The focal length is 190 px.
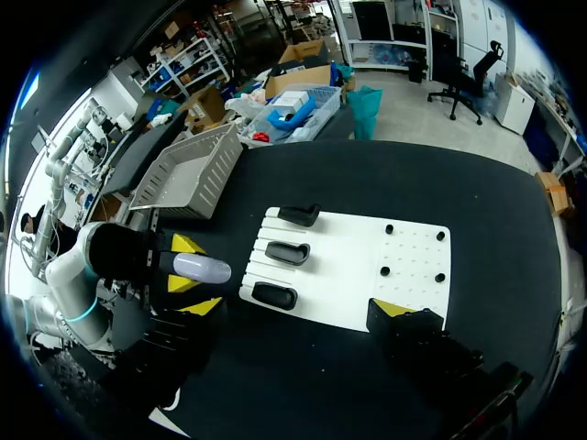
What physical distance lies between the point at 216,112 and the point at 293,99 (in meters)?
2.321

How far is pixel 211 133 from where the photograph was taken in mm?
432

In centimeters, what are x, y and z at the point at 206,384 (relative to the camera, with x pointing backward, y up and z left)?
(-22.7, -26.7, 15.7)

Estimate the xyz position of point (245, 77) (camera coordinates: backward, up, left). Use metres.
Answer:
(-2.566, 2.730, 0.932)

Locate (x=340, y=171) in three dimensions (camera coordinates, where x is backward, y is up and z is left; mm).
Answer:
(-333, 105, -78)

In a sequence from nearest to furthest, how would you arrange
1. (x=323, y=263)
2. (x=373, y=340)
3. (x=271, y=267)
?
(x=373, y=340)
(x=323, y=263)
(x=271, y=267)

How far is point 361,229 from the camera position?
10.45 inches

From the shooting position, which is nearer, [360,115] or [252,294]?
[252,294]

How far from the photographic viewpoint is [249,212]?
354mm

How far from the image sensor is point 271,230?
1.015ft

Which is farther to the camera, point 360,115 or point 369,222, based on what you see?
point 360,115

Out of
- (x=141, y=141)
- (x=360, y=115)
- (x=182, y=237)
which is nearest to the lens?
(x=182, y=237)

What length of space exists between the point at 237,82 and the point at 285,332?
3629 millimetres

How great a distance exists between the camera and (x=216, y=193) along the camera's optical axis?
1.279 ft

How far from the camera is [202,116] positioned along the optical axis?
205.9 centimetres

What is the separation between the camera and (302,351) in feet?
0.734

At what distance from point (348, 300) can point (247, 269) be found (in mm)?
158

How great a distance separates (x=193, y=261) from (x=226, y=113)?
3011mm

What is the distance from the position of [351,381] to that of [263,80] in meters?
1.835

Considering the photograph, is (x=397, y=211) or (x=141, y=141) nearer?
(x=397, y=211)

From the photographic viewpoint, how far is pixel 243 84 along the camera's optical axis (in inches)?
97.93

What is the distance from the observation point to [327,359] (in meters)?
0.209
